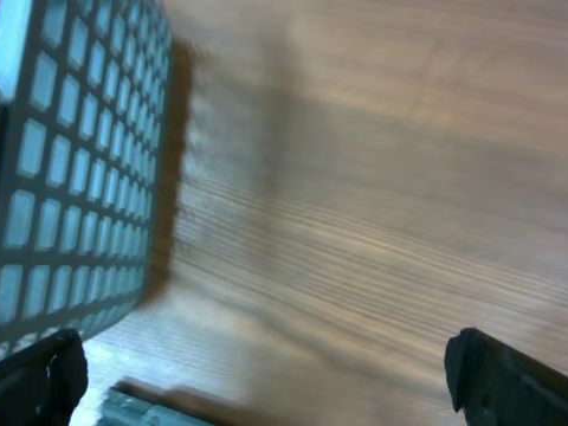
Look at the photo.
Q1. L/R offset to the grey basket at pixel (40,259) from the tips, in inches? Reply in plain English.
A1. The side offset from the fingertips to the grey basket at pixel (40,259) works out to 4.9 in to the left.

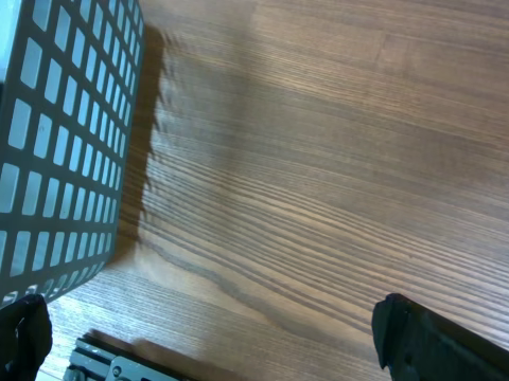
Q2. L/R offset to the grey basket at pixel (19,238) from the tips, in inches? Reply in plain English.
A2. The side offset from the fingertips to the grey basket at pixel (19,238) works out to 4.6 in to the left.

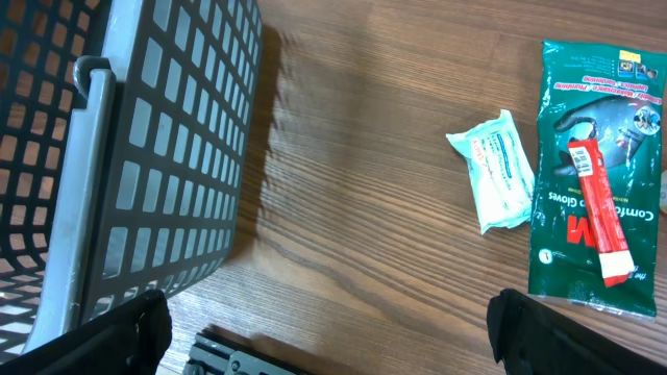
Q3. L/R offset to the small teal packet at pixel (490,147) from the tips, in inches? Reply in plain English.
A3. The side offset from the fingertips to the small teal packet at pixel (490,147) works out to 6.6 in to the right.

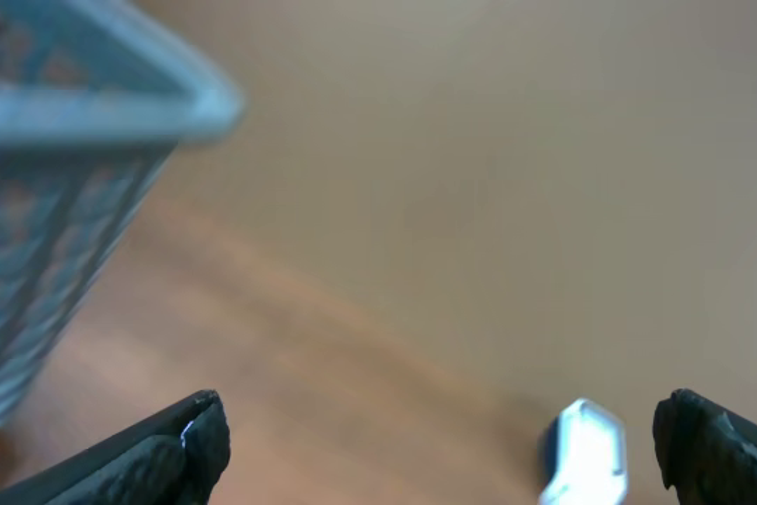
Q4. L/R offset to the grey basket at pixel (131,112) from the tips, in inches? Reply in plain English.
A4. The side offset from the fingertips to the grey basket at pixel (131,112) works out to 4.8 in to the left.

